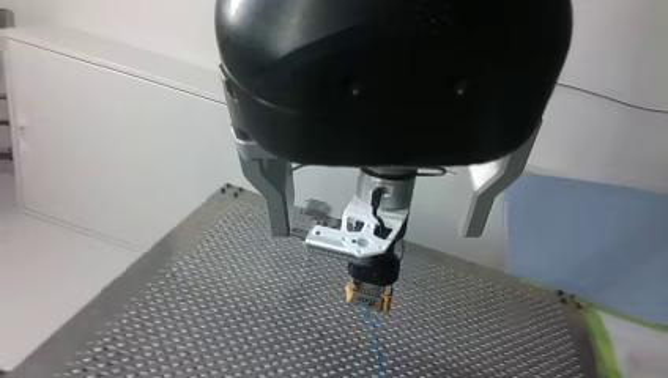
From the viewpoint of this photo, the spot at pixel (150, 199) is 6 ft away.
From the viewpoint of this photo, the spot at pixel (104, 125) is 5 ft away.
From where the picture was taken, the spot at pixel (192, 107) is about 5 ft away.
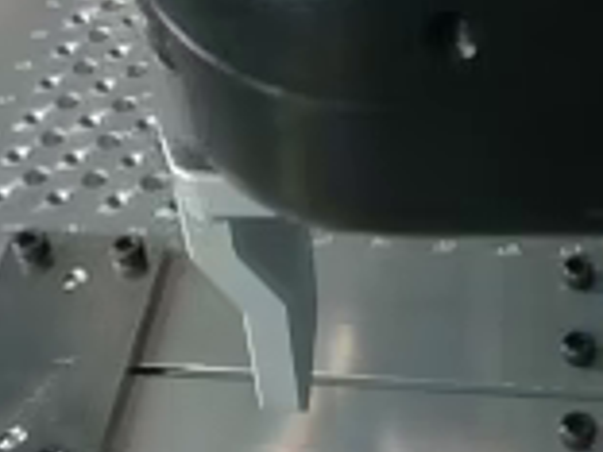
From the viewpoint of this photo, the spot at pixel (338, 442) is 1 ft away.
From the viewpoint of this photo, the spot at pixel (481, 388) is 1 ft away.
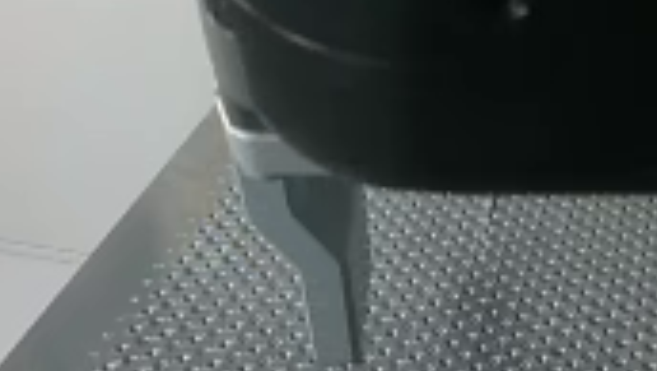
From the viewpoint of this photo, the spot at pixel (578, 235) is 3 ft away.
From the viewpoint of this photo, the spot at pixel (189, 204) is 3 ft away.
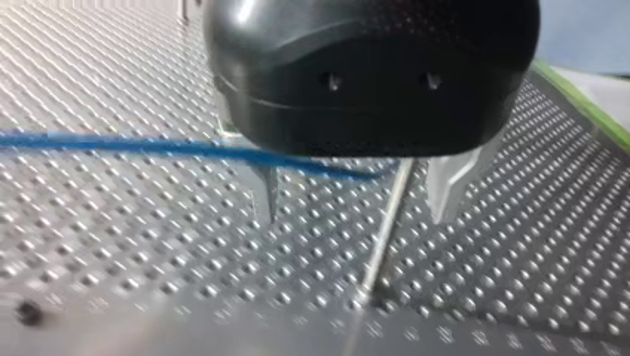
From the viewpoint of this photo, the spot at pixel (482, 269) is 1 ft away.
